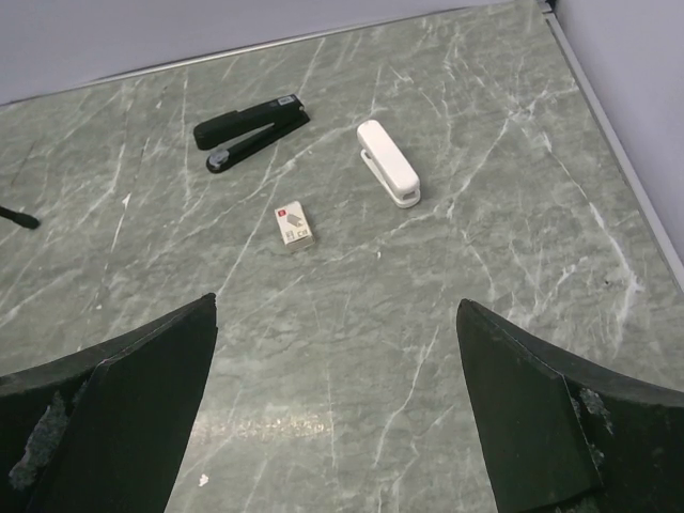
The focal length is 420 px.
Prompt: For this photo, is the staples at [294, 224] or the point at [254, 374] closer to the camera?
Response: The point at [254, 374]

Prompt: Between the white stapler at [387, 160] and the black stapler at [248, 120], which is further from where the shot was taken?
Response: The black stapler

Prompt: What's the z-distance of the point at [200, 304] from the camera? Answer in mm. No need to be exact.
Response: 134 mm

